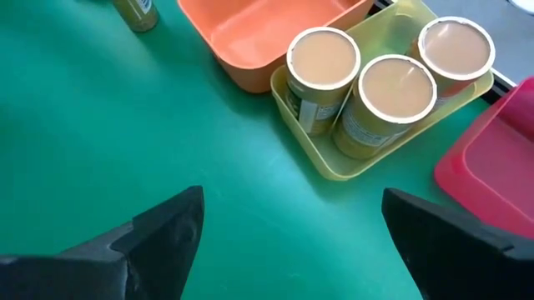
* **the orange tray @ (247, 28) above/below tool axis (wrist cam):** 8.1cm up.
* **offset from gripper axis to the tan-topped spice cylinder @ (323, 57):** 3.0cm to the right, 4.9cm up.
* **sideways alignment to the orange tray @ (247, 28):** 4.3cm to the left.
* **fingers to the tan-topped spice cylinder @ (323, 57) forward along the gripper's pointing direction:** 13.2cm.
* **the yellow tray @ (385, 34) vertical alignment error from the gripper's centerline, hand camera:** 7.2cm up.
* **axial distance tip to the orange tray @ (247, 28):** 29.5cm.
